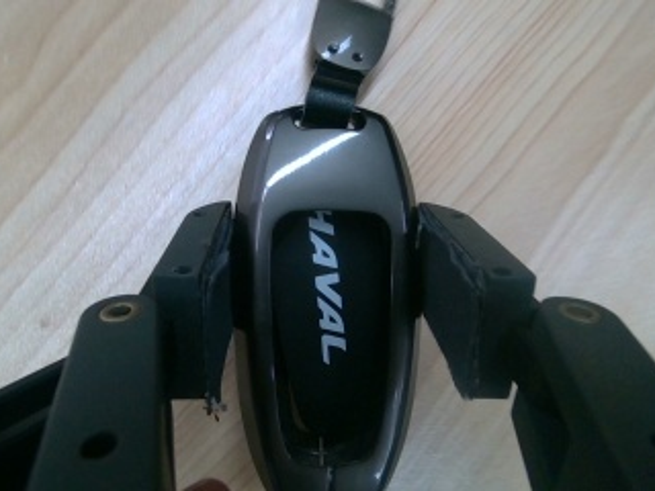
Query: In this picture, how far from the camera is point x=111, y=62?
Result: 11.7 cm
Query: Say the depth of point x=207, y=148.
Result: 11.9 cm
Query: i need the depth for point x=598, y=236
Result: 13.9 cm
Query: distance camera point x=537, y=410
Result: 6.8 cm
Query: Along the viewing direction, how far away is point x=226, y=183?
Result: 11.9 cm
Query: Which is further into the scene, point x=606, y=39 or point x=9, y=236?
Result: Point x=606, y=39
Query: how far apart point x=111, y=62 and point x=537, y=410
Result: 12.6 cm
